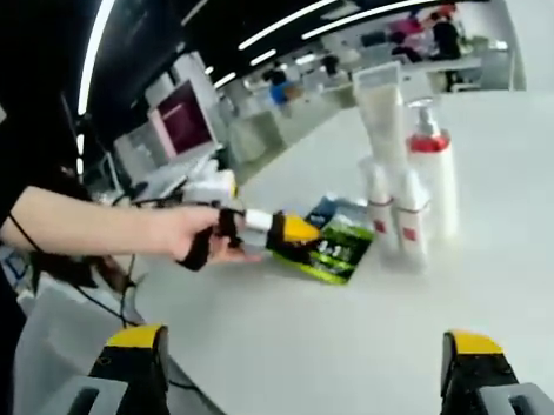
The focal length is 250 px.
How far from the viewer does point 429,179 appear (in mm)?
209

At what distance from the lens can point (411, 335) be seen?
0.177 meters

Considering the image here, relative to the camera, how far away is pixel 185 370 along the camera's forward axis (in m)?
0.246

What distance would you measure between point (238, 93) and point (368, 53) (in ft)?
7.959

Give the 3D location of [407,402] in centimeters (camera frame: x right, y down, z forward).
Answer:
(9.7, 15.0, 12.8)

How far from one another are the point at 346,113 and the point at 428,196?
3.136 feet

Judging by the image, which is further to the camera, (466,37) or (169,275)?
(466,37)

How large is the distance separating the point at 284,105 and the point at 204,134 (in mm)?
2302

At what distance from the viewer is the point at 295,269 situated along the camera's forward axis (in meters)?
0.328

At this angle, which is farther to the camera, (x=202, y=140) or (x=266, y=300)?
(x=202, y=140)

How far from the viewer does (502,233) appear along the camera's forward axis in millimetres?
201

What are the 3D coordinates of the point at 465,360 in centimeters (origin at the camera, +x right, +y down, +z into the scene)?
(6.7, 5.5, 5.8)

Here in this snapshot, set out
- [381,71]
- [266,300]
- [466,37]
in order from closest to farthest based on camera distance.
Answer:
[266,300], [381,71], [466,37]

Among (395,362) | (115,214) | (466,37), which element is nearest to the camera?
(395,362)

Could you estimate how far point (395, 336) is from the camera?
18.4 centimetres

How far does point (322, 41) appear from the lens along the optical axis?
3.392 meters

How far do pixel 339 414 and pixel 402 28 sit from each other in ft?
13.846

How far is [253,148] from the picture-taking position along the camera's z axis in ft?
12.125

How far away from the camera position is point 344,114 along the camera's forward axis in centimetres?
105.2

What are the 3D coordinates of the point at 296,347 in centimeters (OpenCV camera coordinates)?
(1.8, 14.1, 22.3)

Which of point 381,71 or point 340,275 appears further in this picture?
point 381,71

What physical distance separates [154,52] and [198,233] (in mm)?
584

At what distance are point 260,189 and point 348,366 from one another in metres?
0.511
